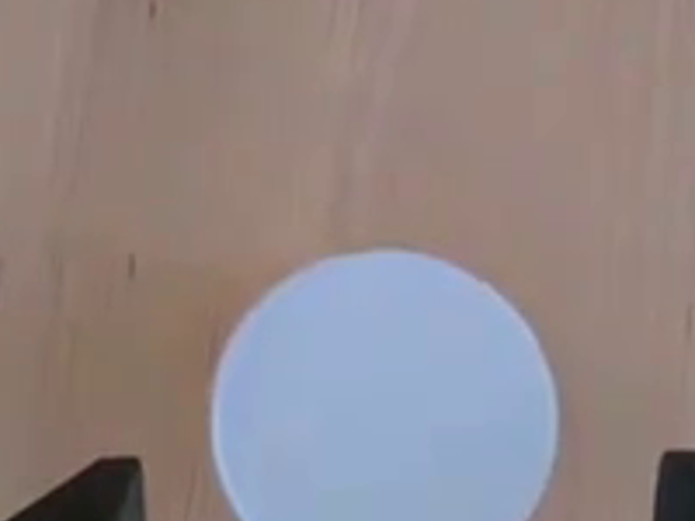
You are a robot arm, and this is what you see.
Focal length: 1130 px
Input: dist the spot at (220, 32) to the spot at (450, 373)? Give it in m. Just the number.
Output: 0.09
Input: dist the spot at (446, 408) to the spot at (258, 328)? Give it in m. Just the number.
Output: 0.03
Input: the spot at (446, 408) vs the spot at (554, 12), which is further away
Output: spot at (554, 12)
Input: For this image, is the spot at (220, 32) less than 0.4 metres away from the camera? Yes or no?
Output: Yes.
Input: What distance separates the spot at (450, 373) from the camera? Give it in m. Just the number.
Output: 0.14
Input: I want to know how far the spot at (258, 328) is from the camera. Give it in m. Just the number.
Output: 0.14
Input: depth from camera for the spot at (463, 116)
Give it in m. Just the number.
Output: 0.21
